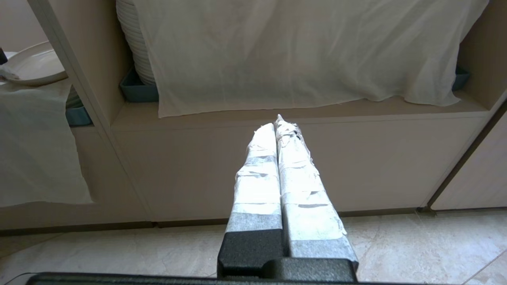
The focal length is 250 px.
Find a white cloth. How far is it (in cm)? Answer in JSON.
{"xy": [245, 54], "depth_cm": 51.7}
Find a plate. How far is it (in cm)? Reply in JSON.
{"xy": [34, 63], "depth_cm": 56.4}
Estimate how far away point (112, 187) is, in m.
0.63
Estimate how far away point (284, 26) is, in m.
0.49
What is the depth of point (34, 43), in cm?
72.0
